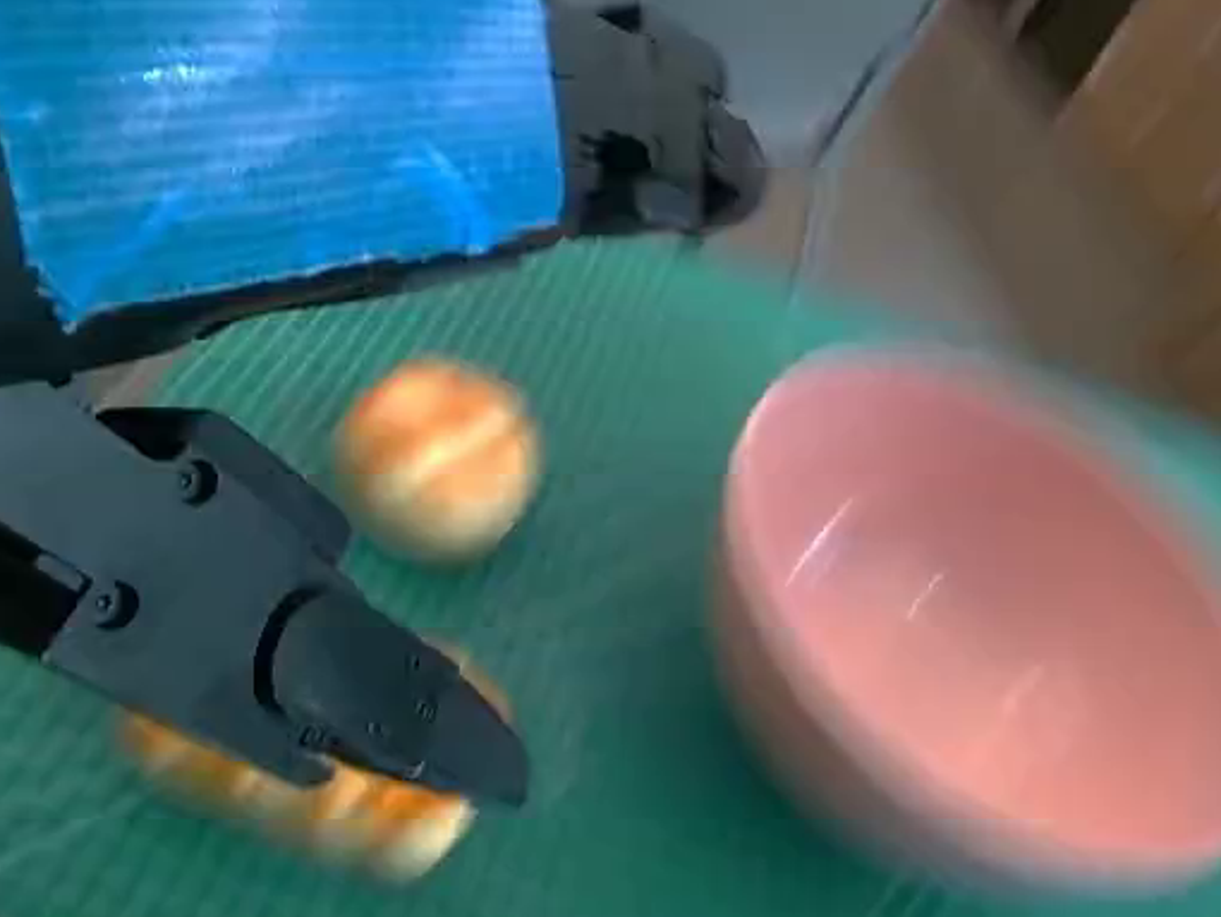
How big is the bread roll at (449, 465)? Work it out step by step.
Actual span ≈ 7.5 cm
Edges: (347, 414), (525, 503)
Apparent span = √((525 - 347)² + (503 - 414)²) = 199 px
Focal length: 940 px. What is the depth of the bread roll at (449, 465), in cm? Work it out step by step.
Depth = focal length · actual span / apparent span = 940 · 7.5 / 199 = 35.4 cm
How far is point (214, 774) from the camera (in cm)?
27.1
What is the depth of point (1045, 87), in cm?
276.8
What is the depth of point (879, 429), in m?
0.371
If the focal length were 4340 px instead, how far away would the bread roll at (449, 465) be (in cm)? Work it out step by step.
Depth = focal length · actual span / apparent span = 4340 · 7.5 / 199 = 163.6 cm
